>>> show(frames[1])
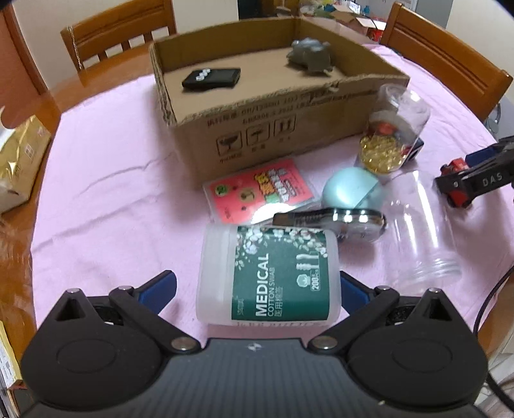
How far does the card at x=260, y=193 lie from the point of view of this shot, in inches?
Approximately 7.6 inches
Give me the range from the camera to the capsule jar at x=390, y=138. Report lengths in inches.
Approximately 6.2 inches
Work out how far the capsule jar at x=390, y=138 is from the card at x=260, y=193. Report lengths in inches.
Approximately 4.5 inches
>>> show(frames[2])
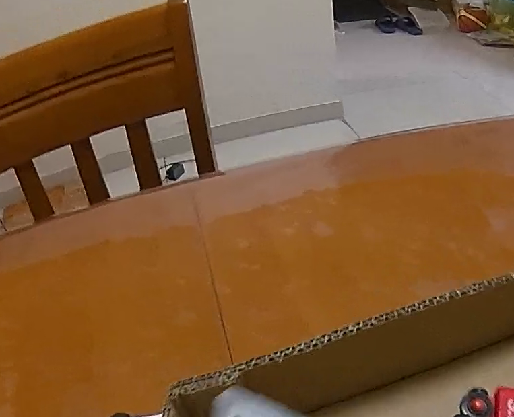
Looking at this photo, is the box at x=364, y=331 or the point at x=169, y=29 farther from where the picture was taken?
The point at x=169, y=29
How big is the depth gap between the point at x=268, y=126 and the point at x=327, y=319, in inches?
Approximately 70.1 inches
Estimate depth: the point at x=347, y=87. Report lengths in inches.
Approximately 94.2 inches
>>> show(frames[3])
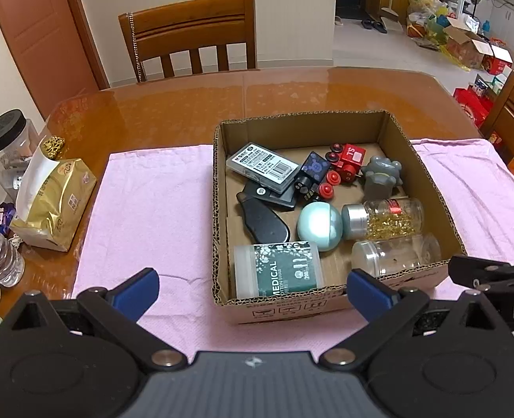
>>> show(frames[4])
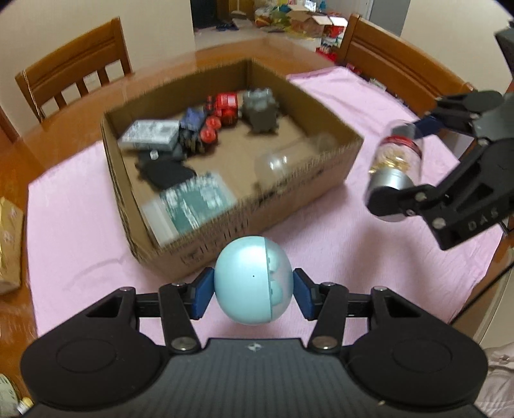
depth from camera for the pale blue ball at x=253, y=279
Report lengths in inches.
Approximately 5.3 inches
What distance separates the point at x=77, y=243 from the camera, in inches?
Approximately 9.5 inches
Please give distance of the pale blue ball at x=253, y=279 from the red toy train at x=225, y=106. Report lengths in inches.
Approximately 10.1 inches
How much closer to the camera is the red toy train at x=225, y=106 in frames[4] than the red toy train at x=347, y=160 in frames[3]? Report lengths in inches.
2.4 inches
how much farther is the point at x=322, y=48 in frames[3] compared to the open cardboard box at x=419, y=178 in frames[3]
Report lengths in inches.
Approximately 63.1 inches
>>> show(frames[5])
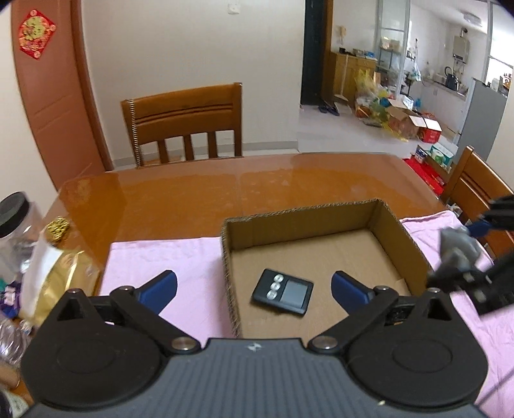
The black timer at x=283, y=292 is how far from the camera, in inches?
Approximately 11.0 inches
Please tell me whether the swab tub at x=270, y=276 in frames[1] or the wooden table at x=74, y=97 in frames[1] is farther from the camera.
The wooden table
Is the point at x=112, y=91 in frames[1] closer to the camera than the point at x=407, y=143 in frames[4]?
No
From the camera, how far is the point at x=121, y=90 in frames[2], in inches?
Approximately 25.3 inches
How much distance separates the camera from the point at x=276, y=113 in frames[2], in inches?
Approximately 82.6 inches
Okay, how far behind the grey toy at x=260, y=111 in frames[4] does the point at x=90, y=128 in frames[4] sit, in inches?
Approximately 2.8 inches
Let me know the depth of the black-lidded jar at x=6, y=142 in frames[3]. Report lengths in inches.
Approximately 12.1 inches
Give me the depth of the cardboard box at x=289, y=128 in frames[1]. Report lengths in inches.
Approximately 7.4 inches
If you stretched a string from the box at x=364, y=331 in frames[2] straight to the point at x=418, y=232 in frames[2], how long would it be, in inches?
Approximately 7.0 inches
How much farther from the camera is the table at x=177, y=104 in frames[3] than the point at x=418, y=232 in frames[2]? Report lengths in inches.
5.6 inches
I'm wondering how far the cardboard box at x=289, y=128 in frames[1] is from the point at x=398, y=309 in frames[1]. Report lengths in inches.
Approximately 6.2 inches
